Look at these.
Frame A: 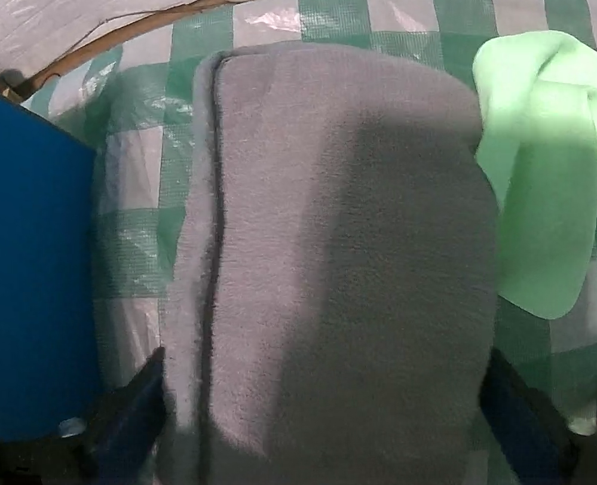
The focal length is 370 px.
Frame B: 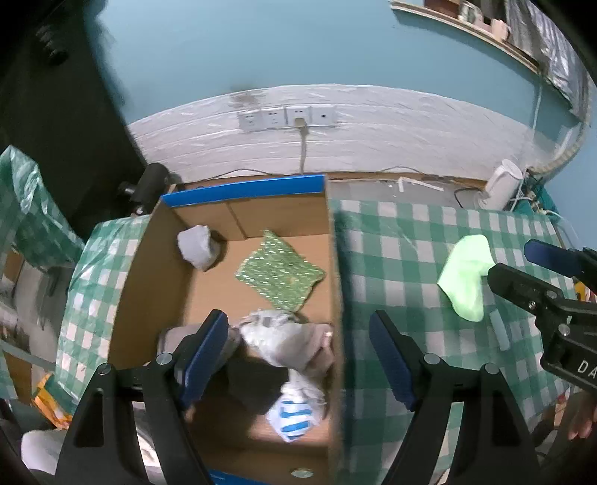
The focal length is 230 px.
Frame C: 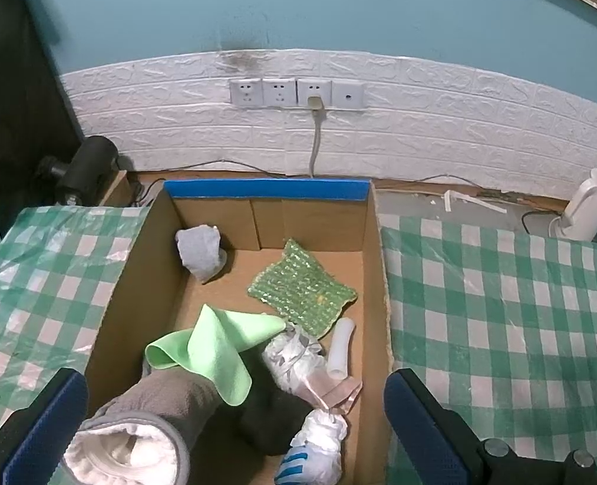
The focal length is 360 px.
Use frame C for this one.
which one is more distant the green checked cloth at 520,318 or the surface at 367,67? surface at 367,67
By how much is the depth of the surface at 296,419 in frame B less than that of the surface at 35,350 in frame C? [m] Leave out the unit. 0.179
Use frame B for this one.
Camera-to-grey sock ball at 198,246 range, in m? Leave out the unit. 0.297
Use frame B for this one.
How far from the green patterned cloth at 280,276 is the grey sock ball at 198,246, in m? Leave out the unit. 0.122
